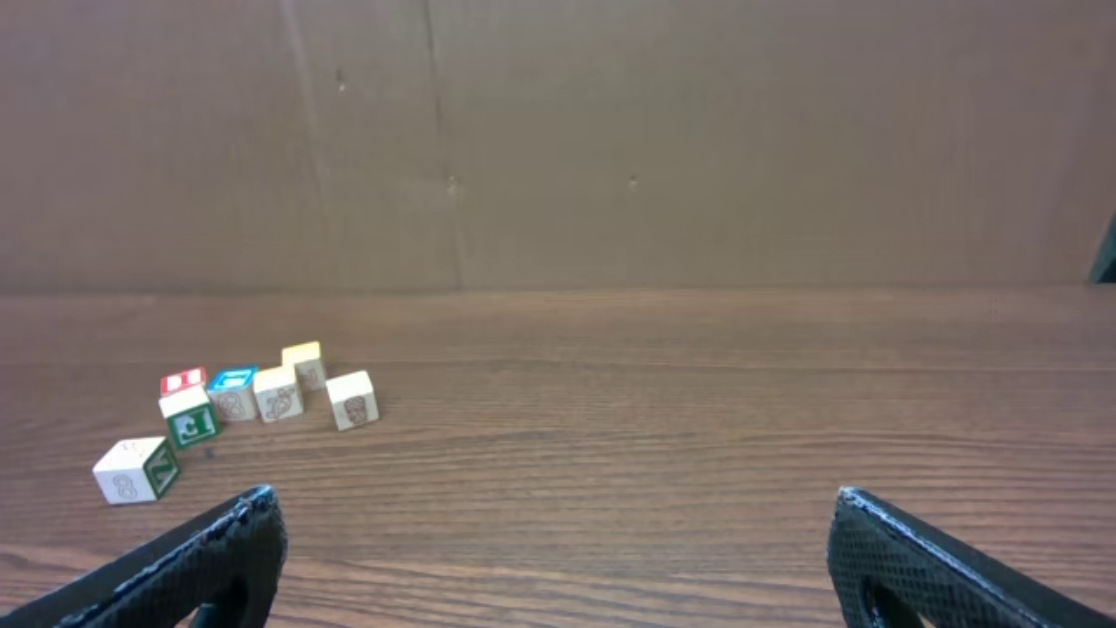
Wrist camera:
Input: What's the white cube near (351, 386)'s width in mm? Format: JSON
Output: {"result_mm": 30}
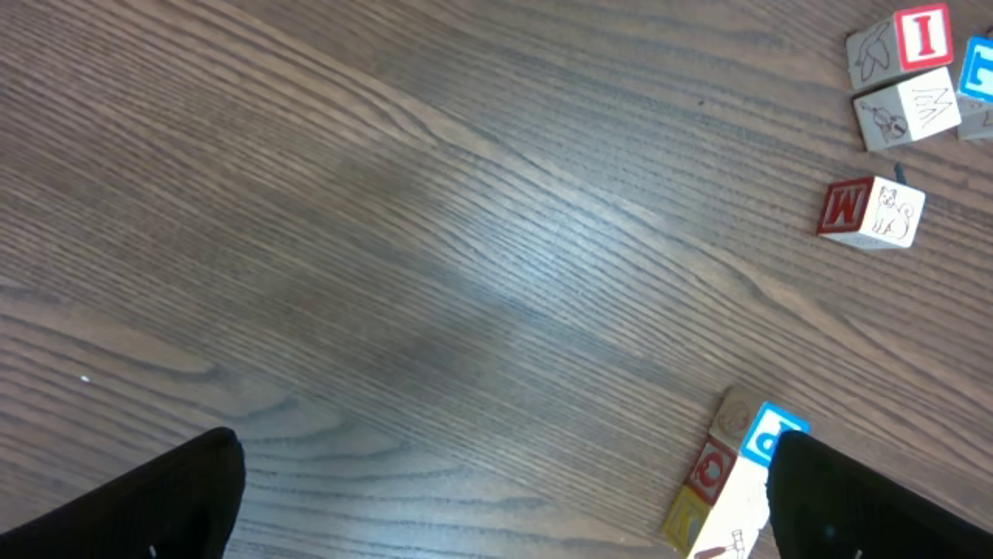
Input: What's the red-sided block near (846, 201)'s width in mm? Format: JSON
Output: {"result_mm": 22}
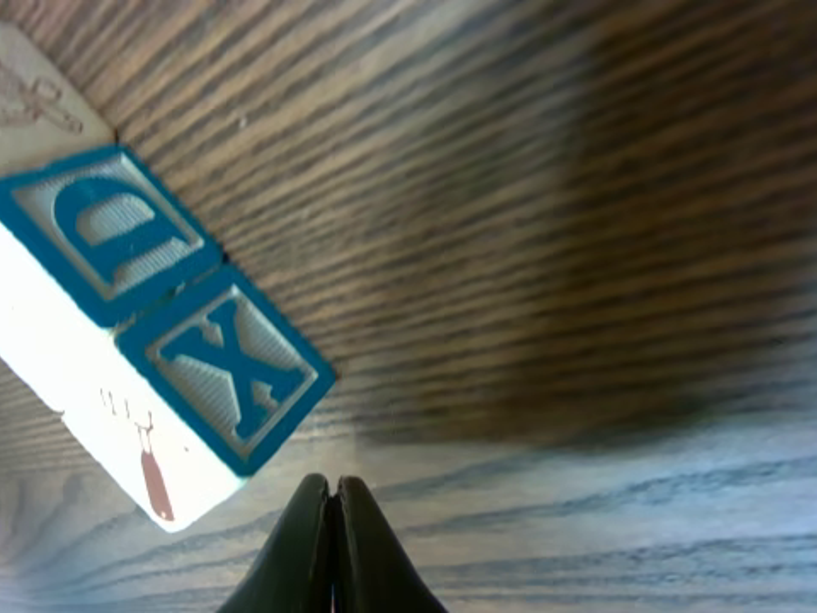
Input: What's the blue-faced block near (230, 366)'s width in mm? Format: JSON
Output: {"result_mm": 29}
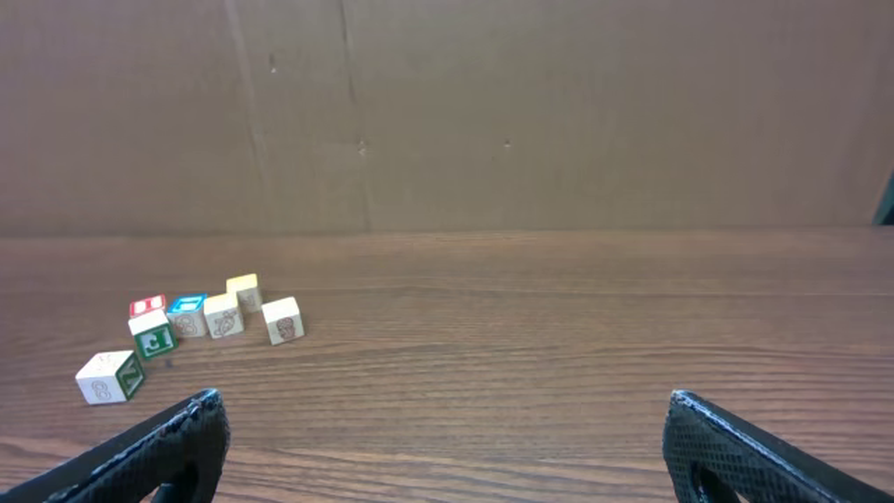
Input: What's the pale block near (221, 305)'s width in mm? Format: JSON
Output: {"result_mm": 31}
